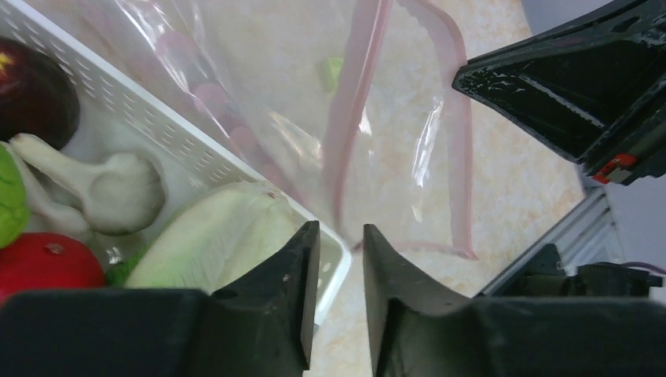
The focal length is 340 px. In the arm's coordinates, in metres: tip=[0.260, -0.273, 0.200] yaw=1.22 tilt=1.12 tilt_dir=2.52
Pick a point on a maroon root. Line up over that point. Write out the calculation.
Maroon root: at (31, 94)
Spot straight below the gripper: (284, 237)
Gap right in the picture ≈ -0.138 m
Gap up in the picture ≈ 0.076 m
Picture right, in the arm's axes = (cos(yaw), sin(yaw)) = (cos(1.22), sin(1.22)) = (0.344, 0.939)
Picture up, in the arm's axes = (-sin(yaw), cos(yaw)) = (-0.939, 0.344)
Move = gap right * picture right + gap up * picture up = -0.138 * (0.344, 0.939) + 0.076 * (-0.939, 0.344) = (-0.119, -0.103) m
New position = tip + move = (0.260, -0.273) + (-0.119, -0.103) = (0.141, -0.376) m
Length of the move = sqrt((-0.119)^2 + (-0.103)^2) = 0.157 m
Lined up to begin with (within 0.02 m)? 0.157 >= 0.02, so no
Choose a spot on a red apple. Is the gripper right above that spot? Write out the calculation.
Red apple: at (47, 263)
Spot straight below the gripper: (284, 237)
Gap right in the picture ≈ -0.120 m
Gap up in the picture ≈ -0.015 m
Picture right, in the arm's axes = (cos(yaw), sin(yaw)) = (cos(1.22), sin(1.22)) = (0.344, 0.939)
Picture up, in the arm's axes = (-sin(yaw), cos(yaw)) = (-0.939, 0.344)
Move = gap right * picture right + gap up * picture up = -0.120 * (0.344, 0.939) + (-0.015) * (-0.939, 0.344) = (-0.027, -0.118) m
New position = tip + move = (0.260, -0.273) + (-0.027, -0.118) = (0.233, -0.391) m
Length of the move = sqrt((-0.027)^2 + (-0.118)^2) = 0.121 m
Lined up (within 0.02 m)? 0.121 >= 0.02, so no
